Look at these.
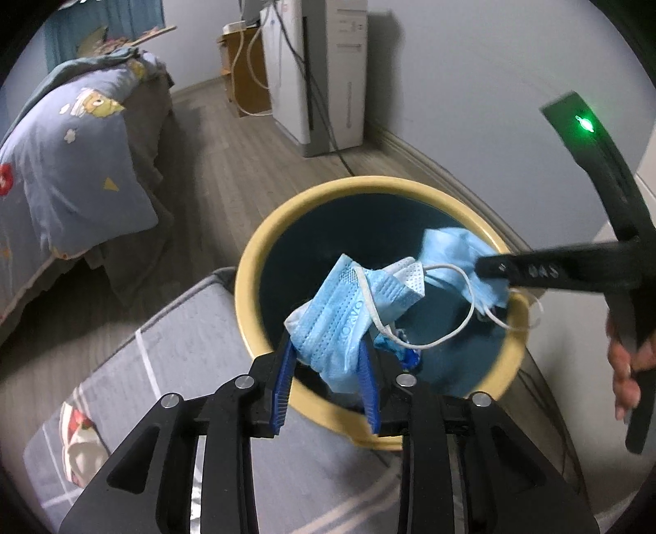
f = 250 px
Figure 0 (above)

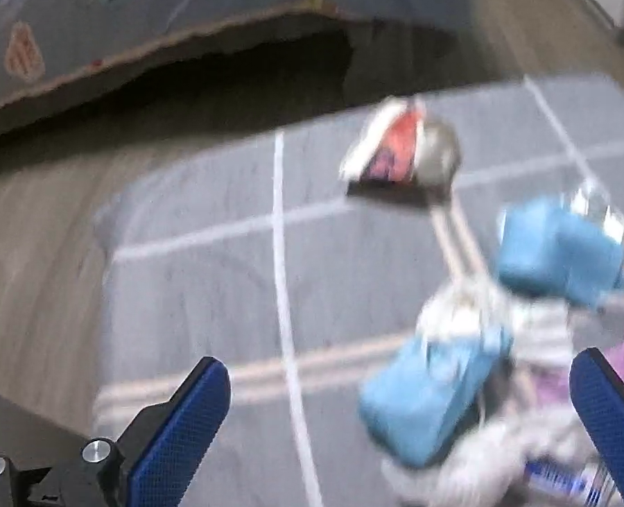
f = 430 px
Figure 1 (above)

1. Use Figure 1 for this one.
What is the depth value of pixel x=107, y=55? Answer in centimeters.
74.9
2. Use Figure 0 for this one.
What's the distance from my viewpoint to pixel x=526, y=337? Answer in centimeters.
15.7
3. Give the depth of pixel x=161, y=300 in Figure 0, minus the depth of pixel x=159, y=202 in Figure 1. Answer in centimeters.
12.0
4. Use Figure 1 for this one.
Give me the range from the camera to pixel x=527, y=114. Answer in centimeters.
33.4
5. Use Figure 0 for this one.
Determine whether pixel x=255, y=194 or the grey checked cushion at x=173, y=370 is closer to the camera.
grey checked cushion at x=173, y=370
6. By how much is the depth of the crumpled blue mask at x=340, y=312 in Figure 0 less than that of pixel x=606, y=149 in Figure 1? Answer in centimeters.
17.2
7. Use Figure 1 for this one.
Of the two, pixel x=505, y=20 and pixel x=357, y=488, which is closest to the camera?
pixel x=357, y=488
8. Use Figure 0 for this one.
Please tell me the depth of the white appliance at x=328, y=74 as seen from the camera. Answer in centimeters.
58.3
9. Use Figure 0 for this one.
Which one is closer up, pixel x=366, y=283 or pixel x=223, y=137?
pixel x=366, y=283
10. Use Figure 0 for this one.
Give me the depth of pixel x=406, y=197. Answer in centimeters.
27.0
